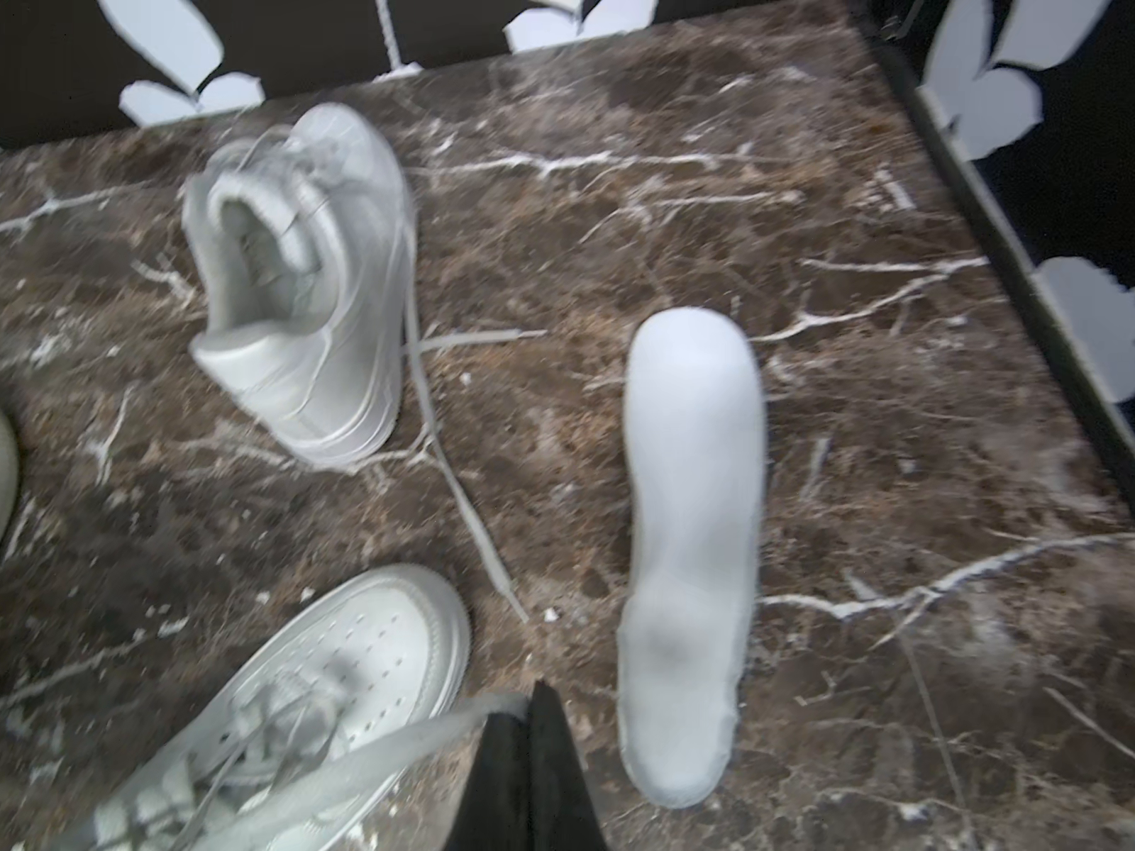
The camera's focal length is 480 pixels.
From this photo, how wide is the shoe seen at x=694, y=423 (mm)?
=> about 61 mm
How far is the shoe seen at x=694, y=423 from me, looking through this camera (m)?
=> about 0.277 m
